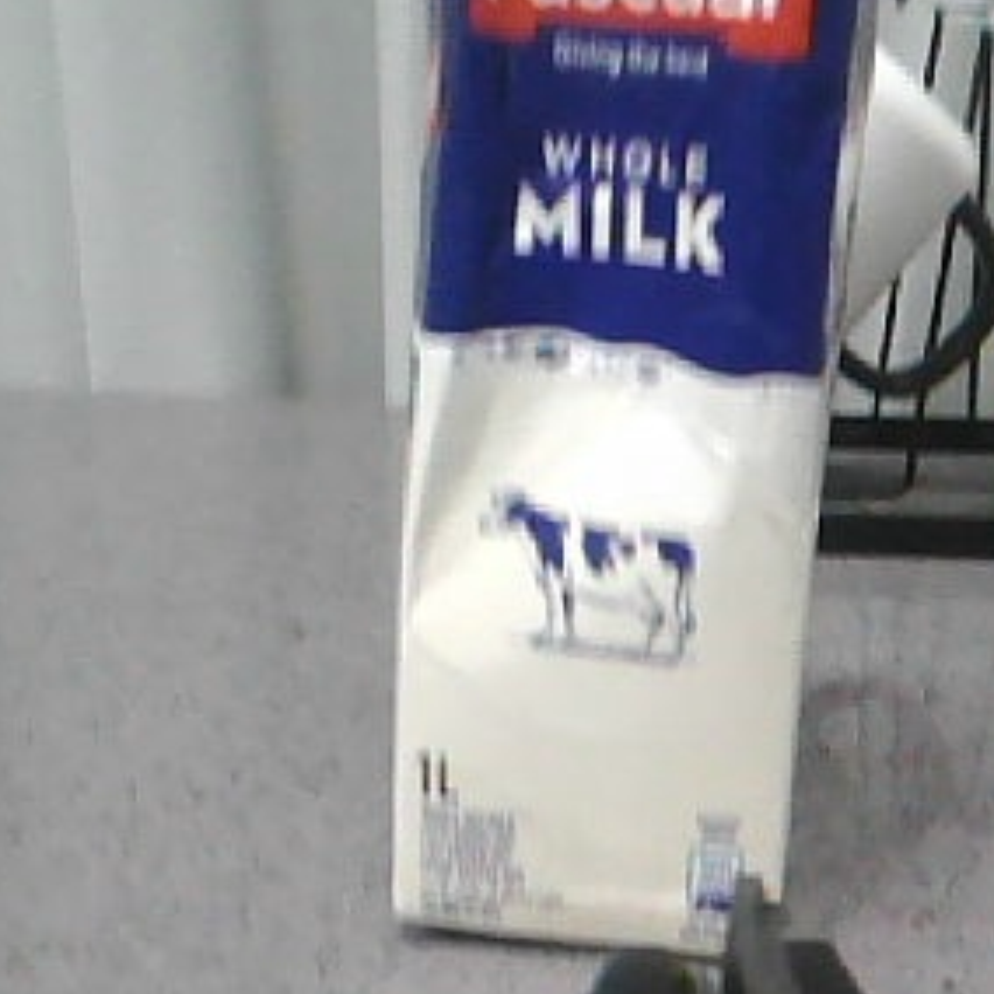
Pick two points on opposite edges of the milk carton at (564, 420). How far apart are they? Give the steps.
Real size ≈ 7.2 cm
Edges: (409, 413), (829, 432)
Size in the image = √((829 − 409)² + (432 − 413)²) = 420 px
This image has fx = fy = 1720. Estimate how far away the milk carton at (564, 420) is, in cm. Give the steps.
Depth = focal length × real size ÷ size in the image = 1720 × 7.2 ÷ 420 = 29.5 cm
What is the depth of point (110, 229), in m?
0.687
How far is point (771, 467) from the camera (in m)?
0.289
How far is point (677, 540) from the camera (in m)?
0.295
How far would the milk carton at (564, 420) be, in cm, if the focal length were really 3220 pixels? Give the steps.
Depth = focal length × real size ÷ size in the image = 3220 × 7.2 ÷ 420 = 55.2 cm
